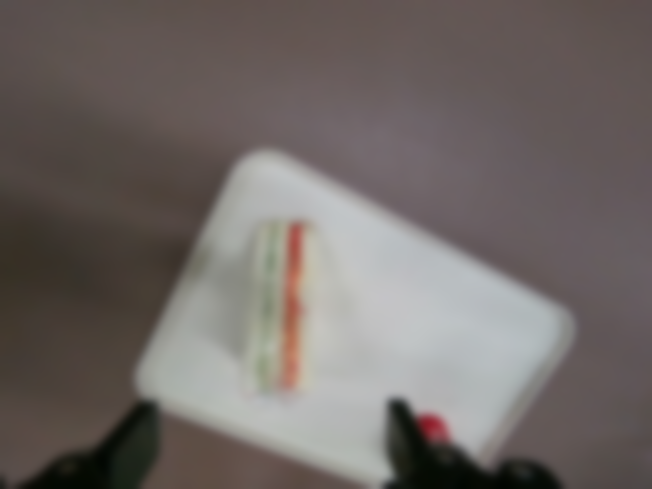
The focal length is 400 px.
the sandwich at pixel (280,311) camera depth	303 mm
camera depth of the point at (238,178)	341 mm
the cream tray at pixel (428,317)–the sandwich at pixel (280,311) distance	162 mm
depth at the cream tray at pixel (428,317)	390 mm
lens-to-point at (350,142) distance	345 mm
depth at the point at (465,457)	107 mm
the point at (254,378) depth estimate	281 mm
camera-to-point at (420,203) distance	364 mm
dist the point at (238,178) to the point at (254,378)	166 mm
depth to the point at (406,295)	383 mm
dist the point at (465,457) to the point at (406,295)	279 mm
